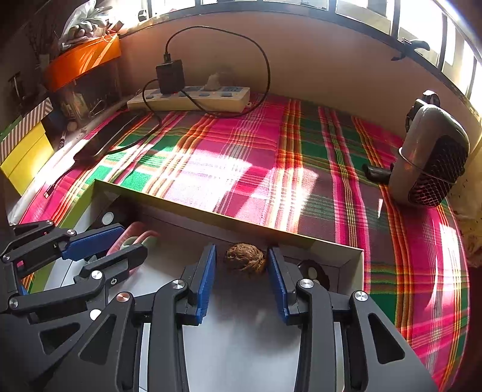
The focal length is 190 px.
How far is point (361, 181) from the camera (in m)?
0.193
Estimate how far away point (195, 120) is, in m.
0.267
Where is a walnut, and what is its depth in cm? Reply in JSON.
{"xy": [245, 257], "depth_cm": 10.7}
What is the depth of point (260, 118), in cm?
27.3
